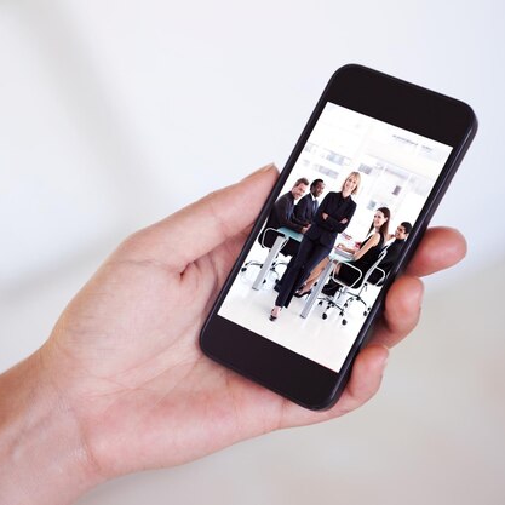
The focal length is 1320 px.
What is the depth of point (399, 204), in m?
0.471
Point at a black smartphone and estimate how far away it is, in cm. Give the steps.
Location: (336, 234)
Opposite edges: (258, 382), (418, 86)
Span in the image = √((418 − 258)² + (382 − 86)²) = 336 px
True span ≈ 12.2 cm
Distance from the camera = focal length × true span / span in the image = 1320 × 12.2 / 336 = 47.9 cm
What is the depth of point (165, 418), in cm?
49.1
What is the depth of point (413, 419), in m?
0.535
